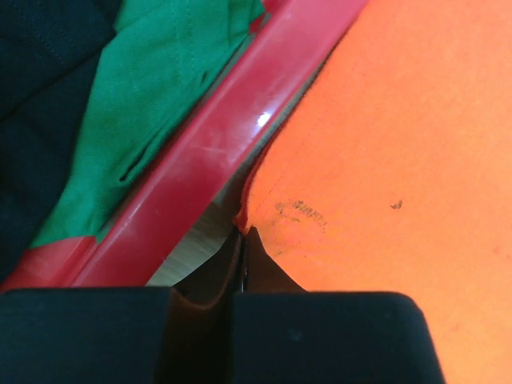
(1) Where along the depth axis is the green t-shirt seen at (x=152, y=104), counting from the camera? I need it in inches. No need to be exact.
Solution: 5
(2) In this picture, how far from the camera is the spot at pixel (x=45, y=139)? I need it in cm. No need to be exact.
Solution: 11
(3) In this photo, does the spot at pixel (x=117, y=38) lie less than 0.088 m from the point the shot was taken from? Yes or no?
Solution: no
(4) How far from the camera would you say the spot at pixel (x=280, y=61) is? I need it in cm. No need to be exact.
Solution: 7
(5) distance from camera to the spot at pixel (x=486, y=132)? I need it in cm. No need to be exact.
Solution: 16
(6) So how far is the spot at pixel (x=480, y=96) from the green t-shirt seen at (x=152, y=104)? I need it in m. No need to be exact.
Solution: 0.16
